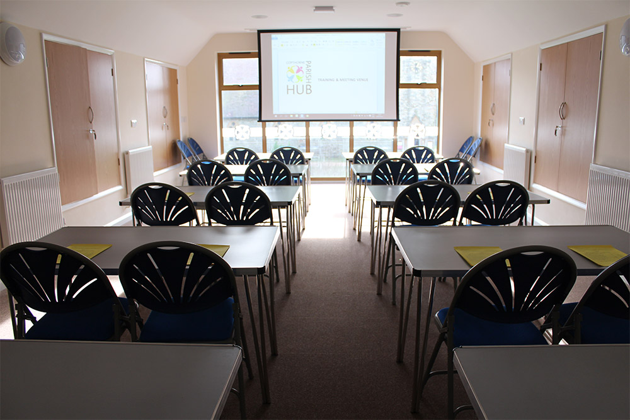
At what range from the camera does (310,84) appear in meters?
7.92

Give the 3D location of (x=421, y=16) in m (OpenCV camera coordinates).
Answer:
(1.64, -2.99, 7.42)

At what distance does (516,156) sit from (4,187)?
6.07m

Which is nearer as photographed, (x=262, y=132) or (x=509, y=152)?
(x=509, y=152)

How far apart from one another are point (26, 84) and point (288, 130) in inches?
218

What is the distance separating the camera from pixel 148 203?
11.1 ft

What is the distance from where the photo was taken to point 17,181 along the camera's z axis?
411cm

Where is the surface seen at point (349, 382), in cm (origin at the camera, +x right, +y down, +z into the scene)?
(18, 91, 254)

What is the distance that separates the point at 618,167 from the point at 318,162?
579cm

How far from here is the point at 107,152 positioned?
5988 mm

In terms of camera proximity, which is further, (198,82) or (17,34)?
(198,82)

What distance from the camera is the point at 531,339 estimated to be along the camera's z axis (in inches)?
79.8

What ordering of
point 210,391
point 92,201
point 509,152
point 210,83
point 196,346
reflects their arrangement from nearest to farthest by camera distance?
1. point 210,391
2. point 196,346
3. point 92,201
4. point 509,152
5. point 210,83

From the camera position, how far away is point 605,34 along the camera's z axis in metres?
4.66

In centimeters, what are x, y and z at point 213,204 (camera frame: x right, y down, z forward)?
(-71, -4, 338)

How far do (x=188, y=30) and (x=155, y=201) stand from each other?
5209mm

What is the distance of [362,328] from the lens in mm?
3172

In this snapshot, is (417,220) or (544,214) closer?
(417,220)

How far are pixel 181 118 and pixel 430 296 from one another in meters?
7.64

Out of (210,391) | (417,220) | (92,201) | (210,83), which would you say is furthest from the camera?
(210,83)

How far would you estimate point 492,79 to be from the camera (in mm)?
8070

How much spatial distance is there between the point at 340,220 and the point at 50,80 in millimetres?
3599

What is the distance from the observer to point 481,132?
8695 mm
